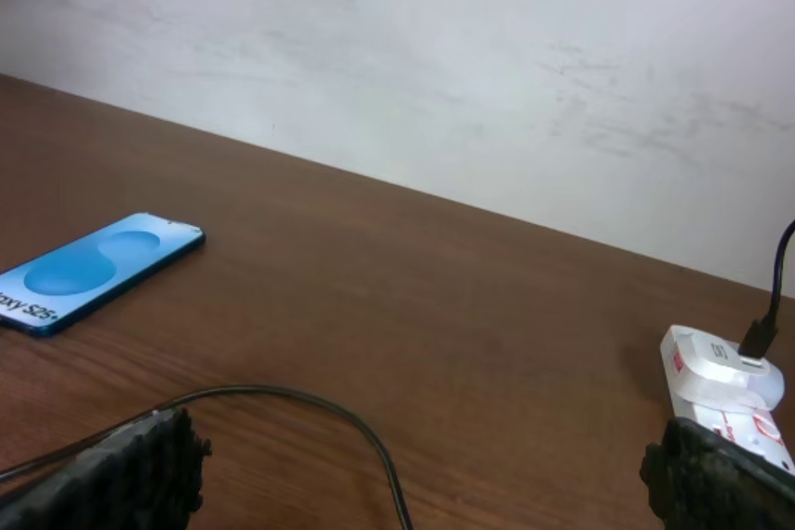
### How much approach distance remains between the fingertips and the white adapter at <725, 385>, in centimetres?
19.3

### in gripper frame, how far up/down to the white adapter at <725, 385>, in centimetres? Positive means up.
-14.4

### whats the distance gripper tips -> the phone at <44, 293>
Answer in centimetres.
35.9

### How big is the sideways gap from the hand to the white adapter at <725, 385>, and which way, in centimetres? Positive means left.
-20.0

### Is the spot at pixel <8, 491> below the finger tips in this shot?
yes

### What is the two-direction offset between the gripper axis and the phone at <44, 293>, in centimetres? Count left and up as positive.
(27.0, -8.8)

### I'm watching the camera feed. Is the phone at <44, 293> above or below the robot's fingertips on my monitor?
above

